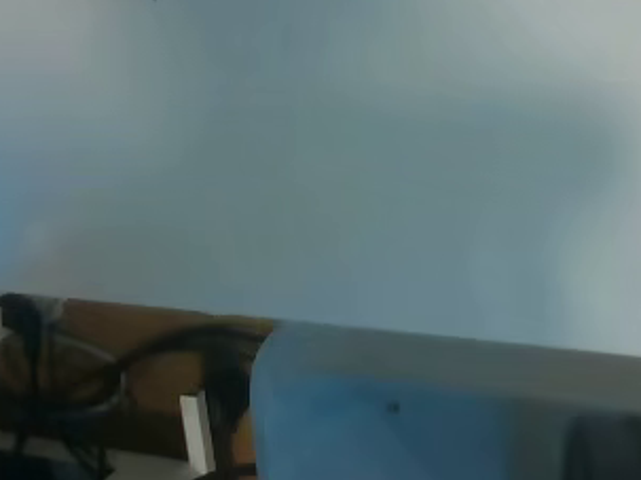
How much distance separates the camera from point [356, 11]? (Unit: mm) 372 millimetres.
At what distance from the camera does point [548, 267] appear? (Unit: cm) 36.6 centimetres.
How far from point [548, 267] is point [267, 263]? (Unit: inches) 4.5 inches.
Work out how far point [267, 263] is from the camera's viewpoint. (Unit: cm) 42.6 centimetres.
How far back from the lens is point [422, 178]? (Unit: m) 0.380 metres.
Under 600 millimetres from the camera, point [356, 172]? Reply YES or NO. YES.
